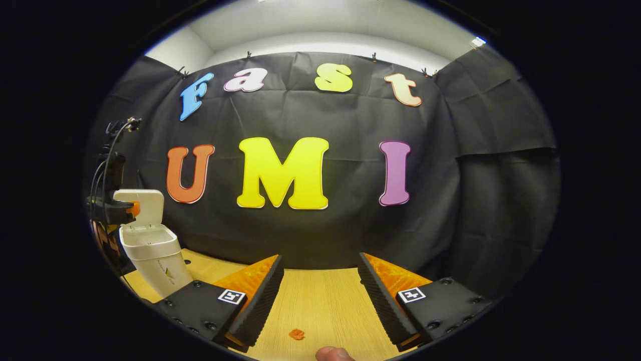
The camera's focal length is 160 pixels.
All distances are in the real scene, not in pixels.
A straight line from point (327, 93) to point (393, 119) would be 34.4 centimeters long.
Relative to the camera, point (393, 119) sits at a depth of 65.1 centimeters.
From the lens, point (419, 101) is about 67.9 centimeters away.
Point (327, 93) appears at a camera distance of 63.3 centimeters.
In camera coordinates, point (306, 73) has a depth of 62.2 centimeters.
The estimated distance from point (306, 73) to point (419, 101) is 65.1 centimeters.
